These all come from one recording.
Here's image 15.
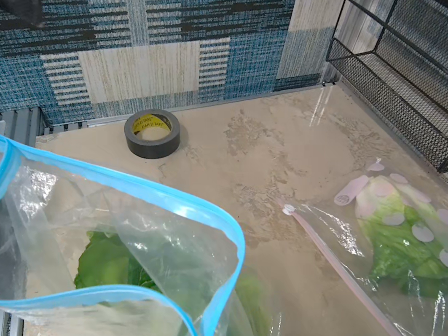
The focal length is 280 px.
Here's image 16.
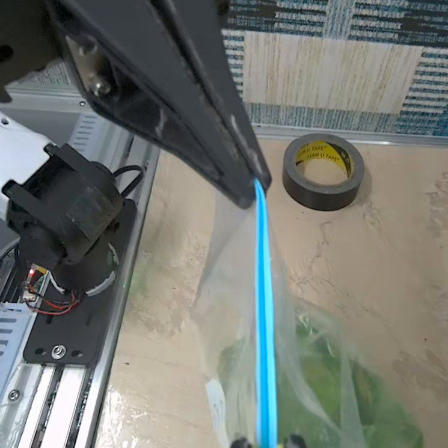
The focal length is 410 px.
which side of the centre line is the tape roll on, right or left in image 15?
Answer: left
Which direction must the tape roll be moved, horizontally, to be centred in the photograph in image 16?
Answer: left
